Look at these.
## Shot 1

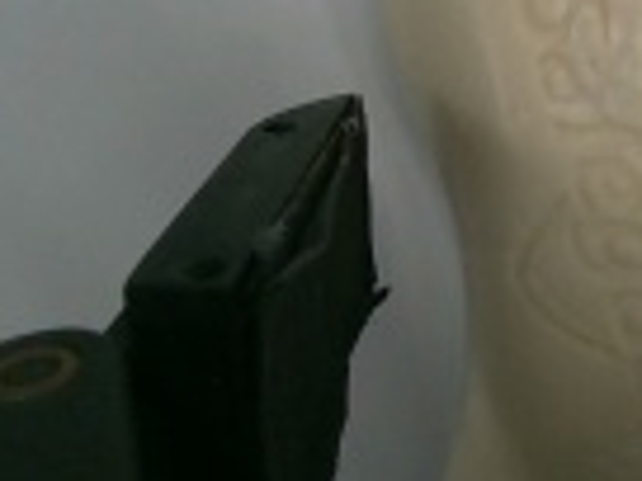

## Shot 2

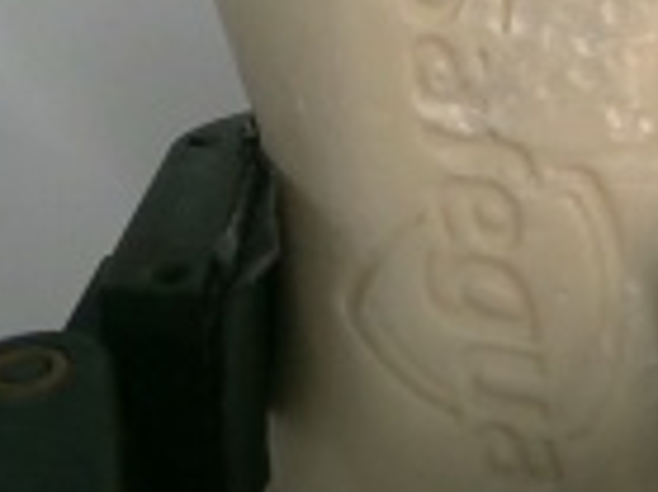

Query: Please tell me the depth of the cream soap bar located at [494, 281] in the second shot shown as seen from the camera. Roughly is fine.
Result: I'd say 8 cm.
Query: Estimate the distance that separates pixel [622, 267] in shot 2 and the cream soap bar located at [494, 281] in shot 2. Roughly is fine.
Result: That's roughly 1 cm.
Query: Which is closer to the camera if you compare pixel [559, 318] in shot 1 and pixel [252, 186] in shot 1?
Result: Pixel [252, 186] in shot 1 is the nearer one.
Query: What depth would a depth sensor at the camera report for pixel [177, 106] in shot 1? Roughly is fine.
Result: Around 15 cm.
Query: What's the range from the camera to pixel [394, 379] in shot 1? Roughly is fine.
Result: Depth: 15 cm.
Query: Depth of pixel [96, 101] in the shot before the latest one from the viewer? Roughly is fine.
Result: Maybe 15 cm.
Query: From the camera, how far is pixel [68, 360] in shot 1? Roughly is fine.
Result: It's roughly 7 cm from the lens.
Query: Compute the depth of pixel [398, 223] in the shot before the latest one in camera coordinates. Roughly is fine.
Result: 14 cm, roughly.
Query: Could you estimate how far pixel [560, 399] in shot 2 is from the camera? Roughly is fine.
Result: Roughly 8 cm.
